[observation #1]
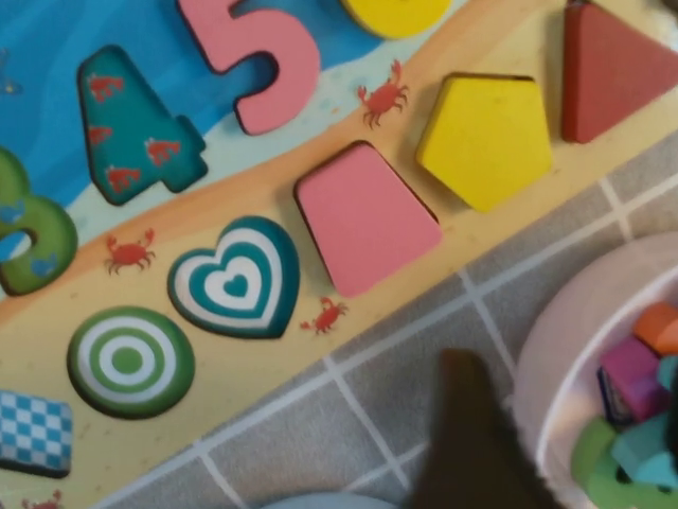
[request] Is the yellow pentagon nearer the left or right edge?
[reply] right
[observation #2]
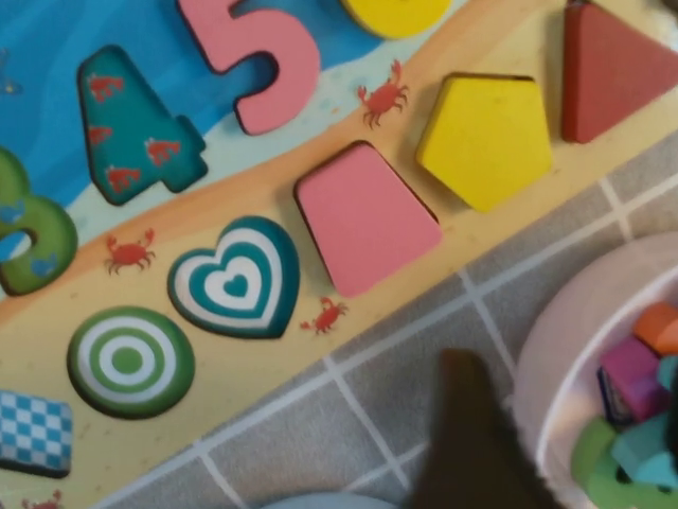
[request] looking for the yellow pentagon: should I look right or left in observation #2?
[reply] right
